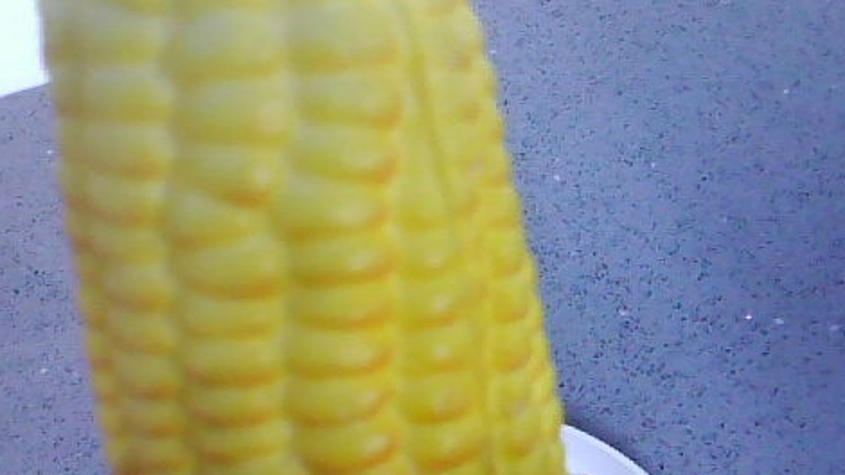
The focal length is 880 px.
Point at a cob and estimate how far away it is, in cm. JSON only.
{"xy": [320, 360], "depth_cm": 7.8}
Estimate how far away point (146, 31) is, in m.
0.072
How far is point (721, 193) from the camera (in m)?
0.441
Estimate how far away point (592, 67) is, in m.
0.481
